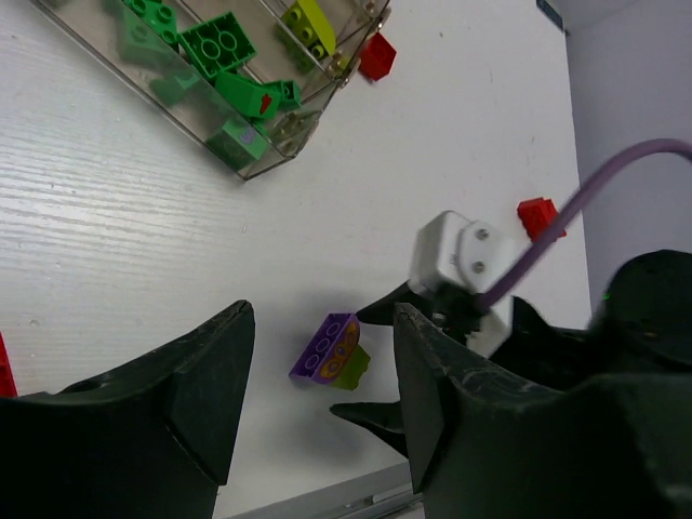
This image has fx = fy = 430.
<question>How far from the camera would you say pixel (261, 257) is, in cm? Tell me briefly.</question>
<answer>It's roughly 33 centimetres from the lens.</answer>
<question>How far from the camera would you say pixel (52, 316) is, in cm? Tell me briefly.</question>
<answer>It's roughly 24 centimetres from the lens.</answer>
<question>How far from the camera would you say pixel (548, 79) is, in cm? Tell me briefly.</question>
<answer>It's roughly 71 centimetres from the lens.</answer>
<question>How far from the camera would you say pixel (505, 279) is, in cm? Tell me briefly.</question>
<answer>It's roughly 20 centimetres from the lens.</answer>
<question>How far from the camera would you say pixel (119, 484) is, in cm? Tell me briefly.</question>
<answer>It's roughly 6 centimetres from the lens.</answer>
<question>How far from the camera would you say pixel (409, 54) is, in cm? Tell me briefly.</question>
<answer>It's roughly 47 centimetres from the lens.</answer>
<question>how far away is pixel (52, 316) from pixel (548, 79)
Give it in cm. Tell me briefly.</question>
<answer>Roughly 78 centimetres.</answer>
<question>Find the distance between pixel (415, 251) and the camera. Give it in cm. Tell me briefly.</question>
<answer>About 22 centimetres.</answer>
